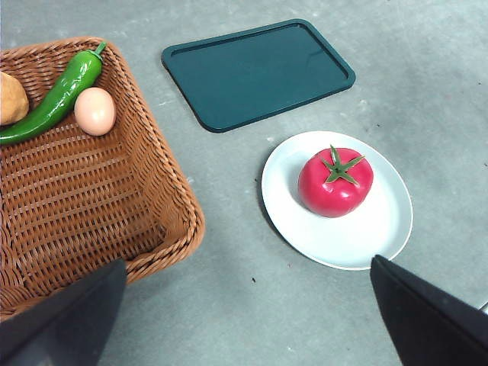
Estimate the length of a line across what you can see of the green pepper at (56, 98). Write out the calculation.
Physical size ≈ 13.2 cm
Edges: (14, 142), (99, 55)
Size in pixels = sqrt((99 - 14)^2 + (142 - 55)^2) = 122 px
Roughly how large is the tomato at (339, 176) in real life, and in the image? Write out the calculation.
Physical size ≈ 8.1 cm
Edges: (308, 208), (361, 155)
Size in pixels = sqrt((361 - 308)^2 + (208 - 155)^2) = 75 px
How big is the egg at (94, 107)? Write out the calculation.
Physical size ≈ 5.4 cm
Edges: (94, 87), (94, 135)
Size in pixels = 135 - 87 = 48 px
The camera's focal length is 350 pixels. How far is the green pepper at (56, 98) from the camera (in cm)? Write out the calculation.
Depth = focal length * physical size / size in pixels = 350 * 13.2 / 122 = 37.9 cm
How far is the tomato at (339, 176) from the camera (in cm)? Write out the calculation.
Depth = focal length * physical size / size in pixels = 350 * 8.1 / 75 = 37.8 cm
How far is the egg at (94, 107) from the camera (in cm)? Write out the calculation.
Depth = focal length * physical size / size in pixels = 350 * 5.4 / 48 = 39.4 cm
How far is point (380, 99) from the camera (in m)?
0.547
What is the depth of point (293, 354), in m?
0.334
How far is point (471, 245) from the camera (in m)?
0.435
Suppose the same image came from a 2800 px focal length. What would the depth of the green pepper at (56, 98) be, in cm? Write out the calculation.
Depth = focal length * physical size / size in pixels = 2800 * 13.2 / 122 = 303.0 cm
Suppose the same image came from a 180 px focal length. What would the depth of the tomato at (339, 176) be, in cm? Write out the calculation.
Depth = focal length * physical size / size in pixels = 180 * 8.1 / 75 = 19.4 cm
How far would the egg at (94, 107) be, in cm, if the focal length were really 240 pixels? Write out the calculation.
Depth = focal length * physical size / size in pixels = 240 * 5.4 / 48 = 27.0 cm
